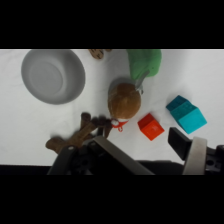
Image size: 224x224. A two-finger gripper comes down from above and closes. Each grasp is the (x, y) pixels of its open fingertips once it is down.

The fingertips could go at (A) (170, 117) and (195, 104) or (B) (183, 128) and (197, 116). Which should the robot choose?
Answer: A

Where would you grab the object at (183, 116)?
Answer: [[171, 122], [200, 109]]

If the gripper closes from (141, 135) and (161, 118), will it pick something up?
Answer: Yes

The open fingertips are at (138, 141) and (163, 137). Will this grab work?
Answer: No

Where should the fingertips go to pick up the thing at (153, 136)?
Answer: [[140, 132], [159, 118]]

